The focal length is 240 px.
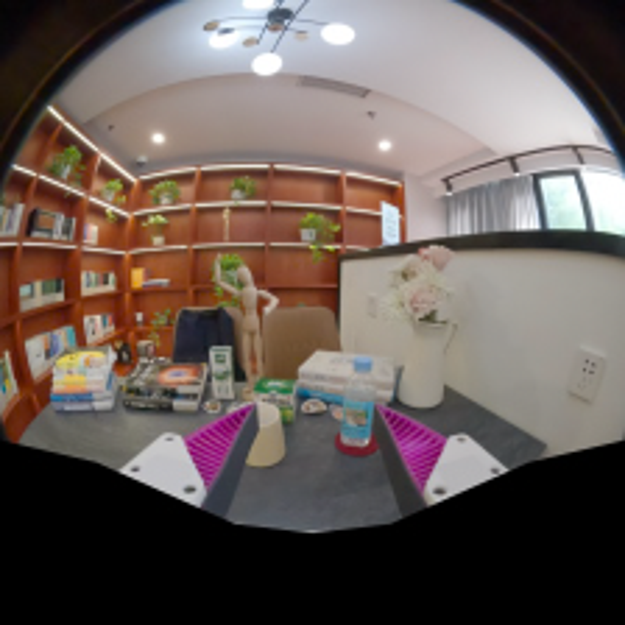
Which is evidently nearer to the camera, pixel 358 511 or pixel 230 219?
pixel 358 511

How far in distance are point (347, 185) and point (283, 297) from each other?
1.437 meters

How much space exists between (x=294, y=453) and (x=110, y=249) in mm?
2657

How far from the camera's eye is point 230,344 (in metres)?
0.983

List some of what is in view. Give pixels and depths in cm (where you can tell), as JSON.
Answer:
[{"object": "dark grey tabletop", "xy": [308, 481], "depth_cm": 30.8}, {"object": "pale box", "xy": [347, 372]}, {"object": "red band", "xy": [355, 450]}, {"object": "small tan bottle-like vessel", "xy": [269, 433], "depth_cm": 32.9}]

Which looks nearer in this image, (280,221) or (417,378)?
(417,378)

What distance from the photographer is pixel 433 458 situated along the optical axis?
7.9 cm

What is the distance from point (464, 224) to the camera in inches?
86.21

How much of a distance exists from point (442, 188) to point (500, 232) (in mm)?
2489

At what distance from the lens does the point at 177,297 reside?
7.758ft

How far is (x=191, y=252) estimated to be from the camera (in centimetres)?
216.6

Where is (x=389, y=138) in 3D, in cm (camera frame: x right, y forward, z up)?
(69.0, 173.4, 158.8)

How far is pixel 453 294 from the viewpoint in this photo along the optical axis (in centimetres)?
46.0

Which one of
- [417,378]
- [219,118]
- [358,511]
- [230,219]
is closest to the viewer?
[358,511]

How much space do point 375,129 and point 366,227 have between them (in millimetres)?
1146

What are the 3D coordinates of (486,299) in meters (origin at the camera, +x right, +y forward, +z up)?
(0.418, 0.480, 0.027)

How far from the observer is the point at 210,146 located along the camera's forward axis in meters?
1.868

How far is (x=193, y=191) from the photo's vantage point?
6.666 feet
